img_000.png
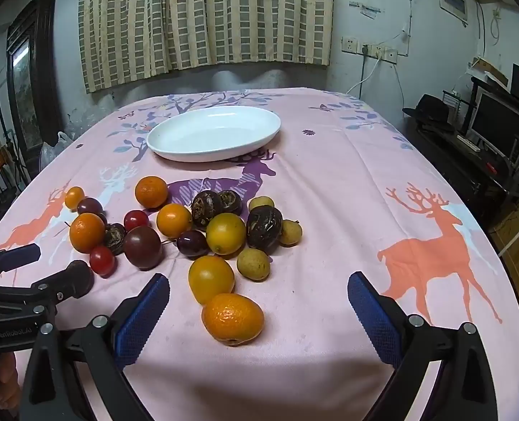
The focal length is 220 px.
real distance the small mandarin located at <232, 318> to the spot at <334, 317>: 0.083 metres.
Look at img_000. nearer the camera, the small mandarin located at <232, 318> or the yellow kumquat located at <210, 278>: The small mandarin.
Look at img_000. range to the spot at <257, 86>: 1.053 metres.
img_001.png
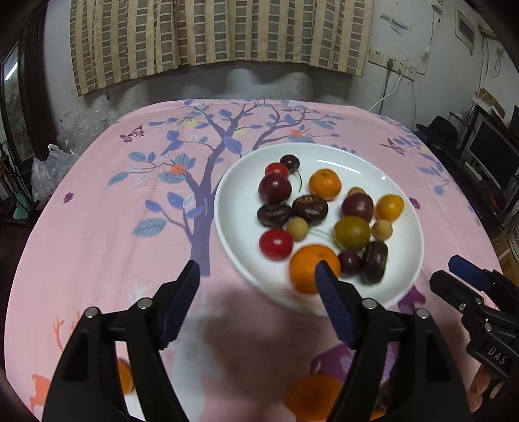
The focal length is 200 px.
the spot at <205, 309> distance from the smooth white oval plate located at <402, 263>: 0.215 metres.
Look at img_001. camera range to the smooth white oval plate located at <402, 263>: 0.177 metres.
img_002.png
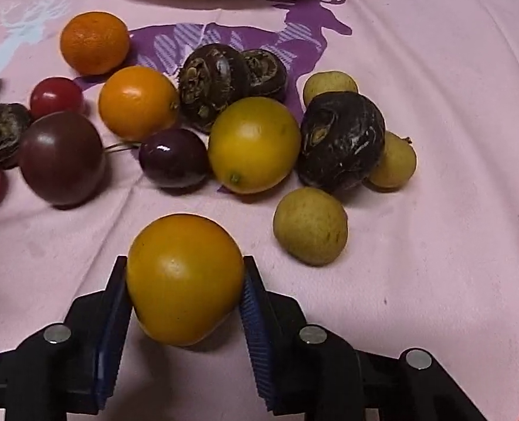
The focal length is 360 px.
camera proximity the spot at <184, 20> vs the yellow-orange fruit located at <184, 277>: The yellow-orange fruit located at <184, 277>.
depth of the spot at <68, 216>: 0.143 metres.
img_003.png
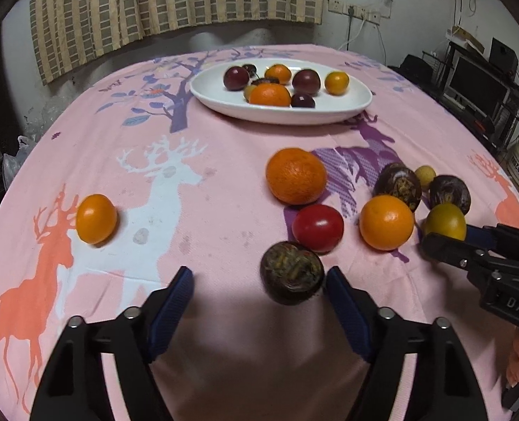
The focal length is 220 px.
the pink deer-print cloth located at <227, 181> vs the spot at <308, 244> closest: The spot at <308, 244>.
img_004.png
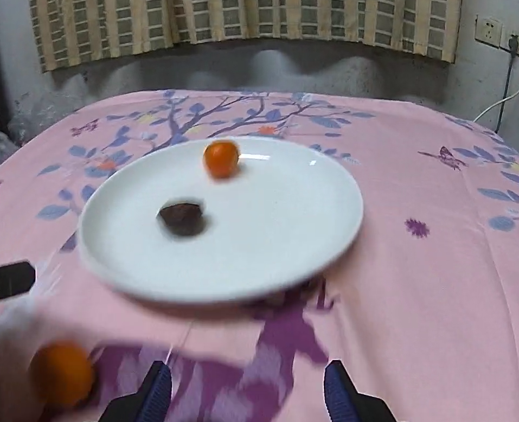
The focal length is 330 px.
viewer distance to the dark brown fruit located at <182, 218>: 0.281 metres.
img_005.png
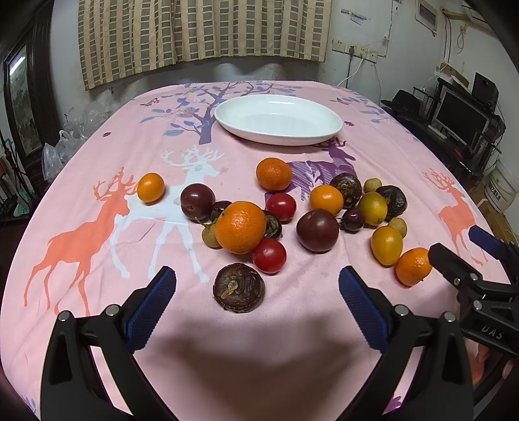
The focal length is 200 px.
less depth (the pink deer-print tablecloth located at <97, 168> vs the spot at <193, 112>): The pink deer-print tablecloth located at <97, 168>.
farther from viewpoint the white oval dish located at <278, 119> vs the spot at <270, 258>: The white oval dish located at <278, 119>.
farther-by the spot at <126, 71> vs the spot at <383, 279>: 0.563 metres.
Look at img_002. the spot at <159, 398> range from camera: 0.111 metres.
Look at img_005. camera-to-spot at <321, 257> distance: 0.184 metres.
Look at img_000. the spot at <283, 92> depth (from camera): 0.679 metres.
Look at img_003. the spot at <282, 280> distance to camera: 0.109 metres.
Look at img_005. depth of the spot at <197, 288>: 0.161 metres.
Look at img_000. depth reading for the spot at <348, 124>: 0.460 metres.
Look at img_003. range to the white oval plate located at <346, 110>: 0.191 metres.
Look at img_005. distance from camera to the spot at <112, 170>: 0.269 metres.
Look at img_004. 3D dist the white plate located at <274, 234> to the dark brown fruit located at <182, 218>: 0.080 metres.
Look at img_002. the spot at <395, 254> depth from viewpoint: 0.141 metres.
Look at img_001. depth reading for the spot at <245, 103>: 0.443 metres.
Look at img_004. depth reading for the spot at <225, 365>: 0.191 metres.
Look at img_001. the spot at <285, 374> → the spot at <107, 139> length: 0.533 metres.
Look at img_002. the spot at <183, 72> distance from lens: 0.157 metres.
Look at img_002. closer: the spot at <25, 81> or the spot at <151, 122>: The spot at <151, 122>.
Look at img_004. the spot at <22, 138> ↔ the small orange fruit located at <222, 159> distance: 1.456 metres.
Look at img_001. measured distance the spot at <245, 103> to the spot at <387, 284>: 0.473 metres.
